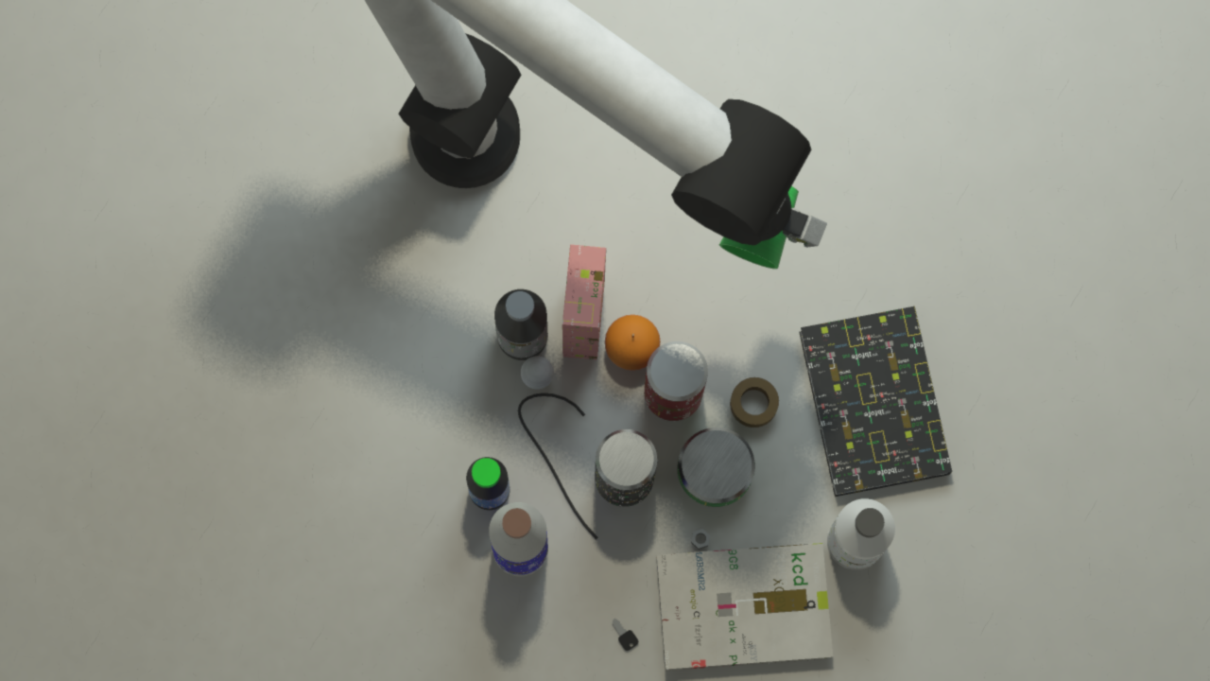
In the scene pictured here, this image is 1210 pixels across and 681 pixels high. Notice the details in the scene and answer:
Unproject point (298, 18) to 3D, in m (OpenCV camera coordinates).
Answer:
(-0.355, -0.373, 2.958)

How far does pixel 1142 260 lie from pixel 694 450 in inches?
22.13

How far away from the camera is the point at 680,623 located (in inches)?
109.82

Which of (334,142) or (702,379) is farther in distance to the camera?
(334,142)

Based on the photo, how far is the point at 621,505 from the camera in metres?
2.83

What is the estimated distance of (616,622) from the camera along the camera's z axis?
280.5cm

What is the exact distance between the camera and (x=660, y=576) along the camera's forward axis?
280.0 centimetres

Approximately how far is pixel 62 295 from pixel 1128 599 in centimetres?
123.7

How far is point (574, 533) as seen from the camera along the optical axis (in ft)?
9.28

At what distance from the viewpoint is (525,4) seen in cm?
234.4

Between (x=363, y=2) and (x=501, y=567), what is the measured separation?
2.232 ft

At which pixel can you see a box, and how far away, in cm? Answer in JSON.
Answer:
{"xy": [583, 302], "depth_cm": 272.4}

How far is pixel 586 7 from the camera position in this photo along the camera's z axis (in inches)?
116.73

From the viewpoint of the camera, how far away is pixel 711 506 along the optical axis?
111.47 inches

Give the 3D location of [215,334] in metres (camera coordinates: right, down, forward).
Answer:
(-0.439, -0.007, 2.875)

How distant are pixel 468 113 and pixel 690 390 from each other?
38.0 cm
